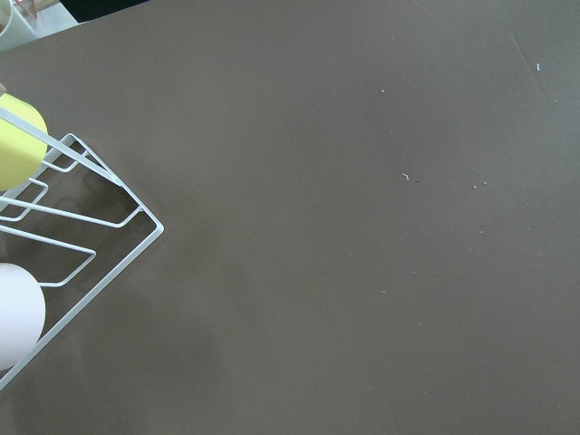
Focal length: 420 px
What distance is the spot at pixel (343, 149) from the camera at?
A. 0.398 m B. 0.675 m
A.
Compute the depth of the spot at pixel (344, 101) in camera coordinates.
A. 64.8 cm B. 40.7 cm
B.
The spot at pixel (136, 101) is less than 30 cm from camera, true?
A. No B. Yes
A.
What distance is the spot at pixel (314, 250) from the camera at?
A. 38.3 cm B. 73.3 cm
A.
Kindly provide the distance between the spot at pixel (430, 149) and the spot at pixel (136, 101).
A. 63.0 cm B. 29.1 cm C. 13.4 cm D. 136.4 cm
B.
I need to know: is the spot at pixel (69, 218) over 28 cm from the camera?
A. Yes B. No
A.
